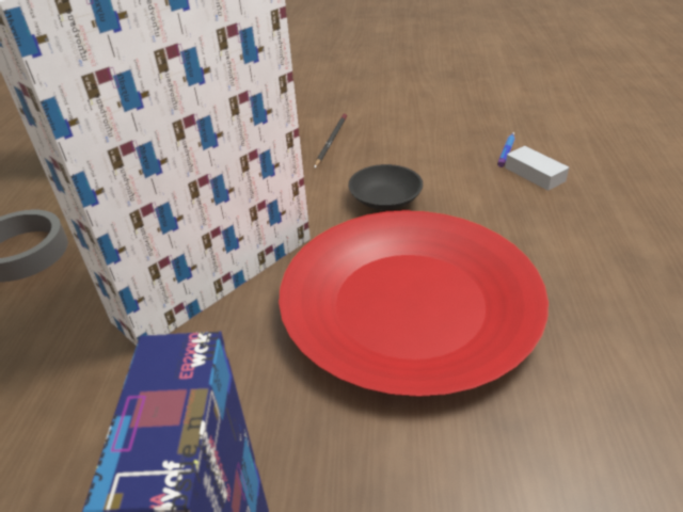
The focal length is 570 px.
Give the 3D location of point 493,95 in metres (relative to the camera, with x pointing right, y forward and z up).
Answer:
(0.228, 0.856, 0.241)

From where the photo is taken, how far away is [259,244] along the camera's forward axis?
1.804ft

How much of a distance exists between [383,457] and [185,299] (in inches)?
8.76

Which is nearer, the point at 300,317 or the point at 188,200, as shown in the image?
the point at 188,200

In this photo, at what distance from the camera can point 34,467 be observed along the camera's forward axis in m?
0.414

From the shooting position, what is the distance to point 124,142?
1.315 ft

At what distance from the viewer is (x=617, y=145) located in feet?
2.379

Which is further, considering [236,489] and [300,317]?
[300,317]

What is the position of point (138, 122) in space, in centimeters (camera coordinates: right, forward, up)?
(-14.3, 40.2, 9.4)

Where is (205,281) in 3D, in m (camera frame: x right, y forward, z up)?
(-0.123, 0.516, -0.023)

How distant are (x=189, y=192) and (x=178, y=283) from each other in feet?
0.273

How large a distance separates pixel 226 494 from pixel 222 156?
28.8 centimetres

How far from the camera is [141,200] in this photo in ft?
1.413

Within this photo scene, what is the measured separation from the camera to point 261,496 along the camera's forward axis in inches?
13.97

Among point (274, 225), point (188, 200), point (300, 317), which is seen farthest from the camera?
point (274, 225)

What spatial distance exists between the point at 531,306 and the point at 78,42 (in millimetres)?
393

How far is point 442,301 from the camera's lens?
0.519 meters

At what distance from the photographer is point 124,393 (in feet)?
0.795

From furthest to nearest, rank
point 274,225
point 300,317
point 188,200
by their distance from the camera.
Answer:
point 274,225 > point 300,317 > point 188,200

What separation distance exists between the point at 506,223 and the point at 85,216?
0.413 meters

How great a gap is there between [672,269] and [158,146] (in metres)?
0.476

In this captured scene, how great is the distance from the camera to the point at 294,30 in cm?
112.9
